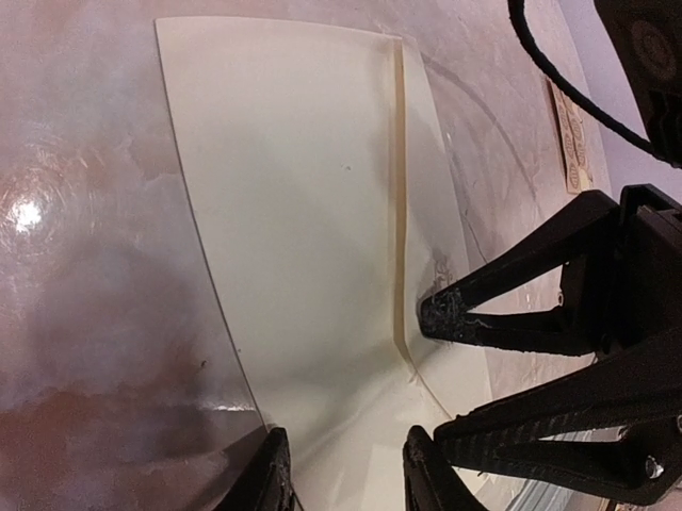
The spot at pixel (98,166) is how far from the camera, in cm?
Roughly 7.0 cm.
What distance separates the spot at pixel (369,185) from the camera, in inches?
Roughly 4.8 in.
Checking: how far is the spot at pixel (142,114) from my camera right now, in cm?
Roughly 7.7 cm.
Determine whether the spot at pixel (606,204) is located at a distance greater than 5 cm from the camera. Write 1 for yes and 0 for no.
1
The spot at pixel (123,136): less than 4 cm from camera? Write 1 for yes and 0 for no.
0
